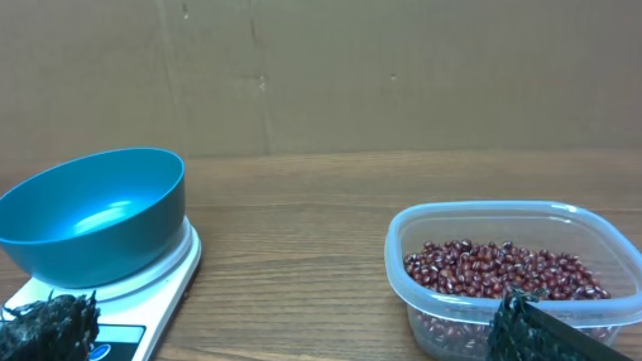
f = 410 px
How far from the camera would you say the surface at (430, 97) is? Round it. Don't use digits. fifty-eight centimetres
Q: distance between the surface at (248, 71) and the surface at (266, 227)? Round it. Don't use digits. twenty-six centimetres
Work out how far the surface at (248, 71) is from the camera's viewpoint. Round it. Don't use digits. fifty-nine centimetres
If you measured straight from the surface at (326, 83) to the surface at (430, 97) with a ruler, what would you get? Round it. Don't use digits. fifteen centimetres
